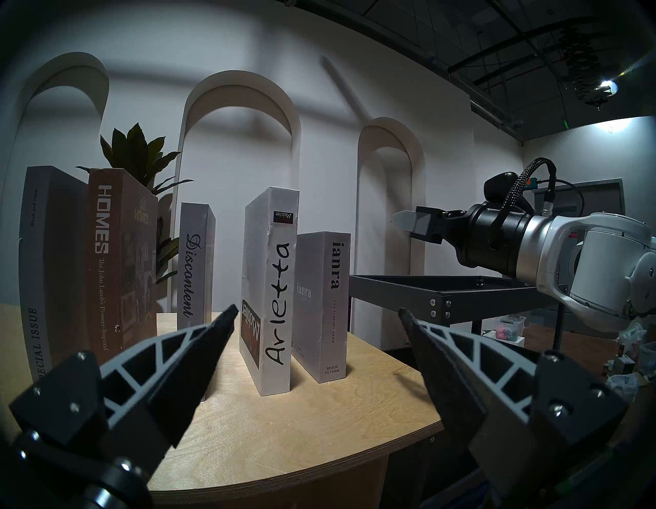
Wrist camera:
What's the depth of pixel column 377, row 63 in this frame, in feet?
6.9
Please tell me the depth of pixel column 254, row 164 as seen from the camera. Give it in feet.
5.9
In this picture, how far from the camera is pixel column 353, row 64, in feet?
6.5
